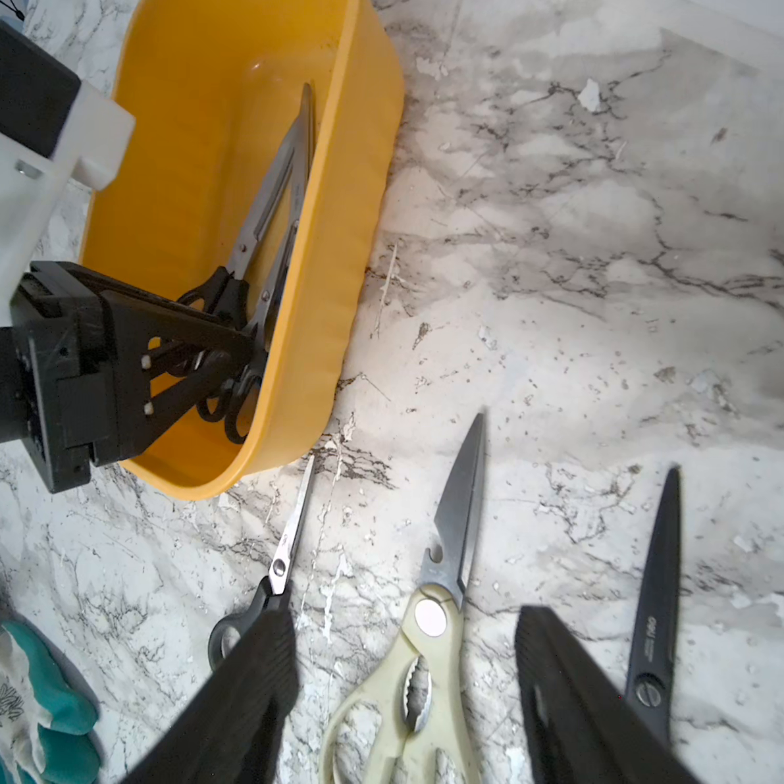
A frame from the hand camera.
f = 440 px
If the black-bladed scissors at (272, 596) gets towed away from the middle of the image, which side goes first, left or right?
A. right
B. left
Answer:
B. left
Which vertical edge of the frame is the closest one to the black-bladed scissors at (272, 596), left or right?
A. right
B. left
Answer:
B. left
